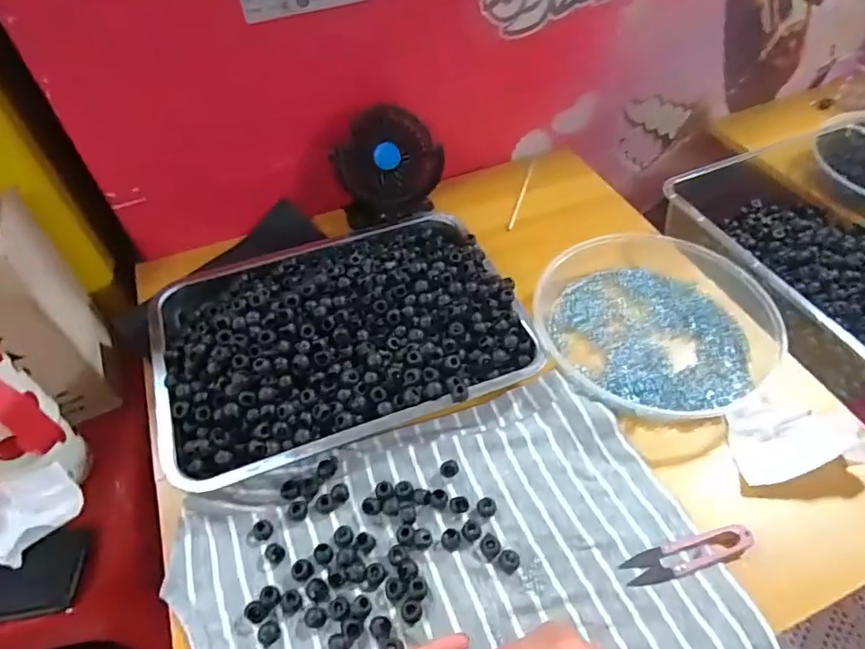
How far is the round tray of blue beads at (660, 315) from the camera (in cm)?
56.0
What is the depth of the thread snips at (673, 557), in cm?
42.3
